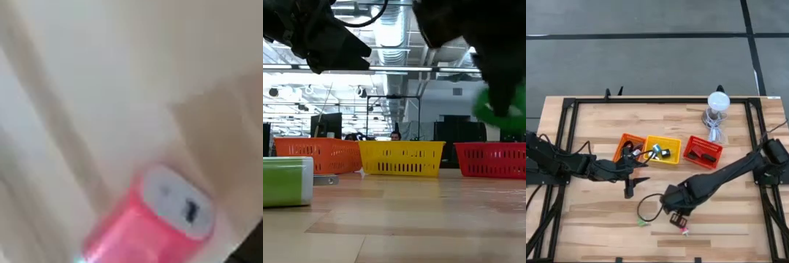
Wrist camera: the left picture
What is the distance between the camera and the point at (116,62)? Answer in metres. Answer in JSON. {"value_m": 0.186}
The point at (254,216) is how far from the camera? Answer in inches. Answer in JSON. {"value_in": 7.3}
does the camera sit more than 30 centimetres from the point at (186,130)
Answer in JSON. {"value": false}
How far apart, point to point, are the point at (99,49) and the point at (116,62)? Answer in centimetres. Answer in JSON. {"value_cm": 0.7}
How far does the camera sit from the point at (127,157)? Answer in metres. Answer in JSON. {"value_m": 0.196}
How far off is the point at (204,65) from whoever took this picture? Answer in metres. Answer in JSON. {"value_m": 0.175}
